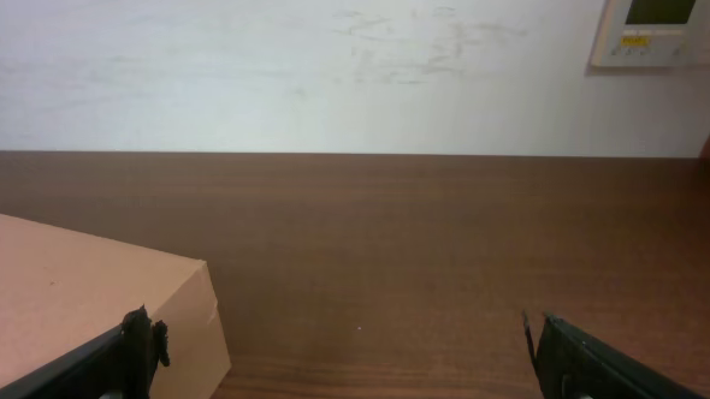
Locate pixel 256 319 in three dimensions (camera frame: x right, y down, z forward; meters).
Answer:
(-0.081, 0.099, 0.323)

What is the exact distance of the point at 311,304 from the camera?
33.8cm

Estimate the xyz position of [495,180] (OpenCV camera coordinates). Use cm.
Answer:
(19.5, -2.6, 54.7)

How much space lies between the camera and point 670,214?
0.48m

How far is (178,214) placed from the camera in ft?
1.51

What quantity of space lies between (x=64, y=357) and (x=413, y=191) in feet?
1.53

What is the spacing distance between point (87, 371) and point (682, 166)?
0.76 metres

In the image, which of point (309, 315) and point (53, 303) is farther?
point (309, 315)

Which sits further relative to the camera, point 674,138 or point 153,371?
point 674,138

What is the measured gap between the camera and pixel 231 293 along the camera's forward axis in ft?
1.14

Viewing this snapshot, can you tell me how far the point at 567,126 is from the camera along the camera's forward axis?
60.3 centimetres

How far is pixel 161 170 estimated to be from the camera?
56.7 centimetres

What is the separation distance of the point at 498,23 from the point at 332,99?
0.25 m

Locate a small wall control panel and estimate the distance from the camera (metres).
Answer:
(672, 22), 0.514 metres

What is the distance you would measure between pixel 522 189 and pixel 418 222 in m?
0.17

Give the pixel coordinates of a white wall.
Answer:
[326, 61]

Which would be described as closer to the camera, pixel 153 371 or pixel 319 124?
pixel 153 371

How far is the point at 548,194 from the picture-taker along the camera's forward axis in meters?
0.52

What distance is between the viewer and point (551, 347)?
0.09m
